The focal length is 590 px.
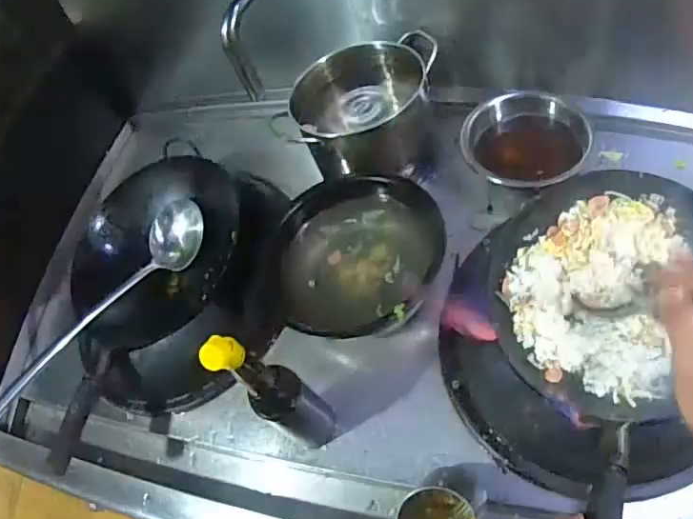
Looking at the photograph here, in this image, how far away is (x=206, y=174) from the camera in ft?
3.254

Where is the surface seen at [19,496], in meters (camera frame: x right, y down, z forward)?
(-1.302, 0.779, 1.865)

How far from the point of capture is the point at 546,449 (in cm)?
66.6

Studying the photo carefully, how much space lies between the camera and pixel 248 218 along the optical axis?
3.173ft

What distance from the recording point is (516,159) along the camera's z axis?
0.949m

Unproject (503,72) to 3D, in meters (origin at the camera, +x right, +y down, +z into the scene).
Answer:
(0.277, -0.366, 1.060)

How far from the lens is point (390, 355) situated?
2.830 feet

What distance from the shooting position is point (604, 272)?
761 millimetres

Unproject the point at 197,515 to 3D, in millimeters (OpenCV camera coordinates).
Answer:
(-231, 351, 780)

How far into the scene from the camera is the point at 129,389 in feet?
2.951

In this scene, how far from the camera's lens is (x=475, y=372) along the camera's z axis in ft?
2.469

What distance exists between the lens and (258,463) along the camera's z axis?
0.843 meters
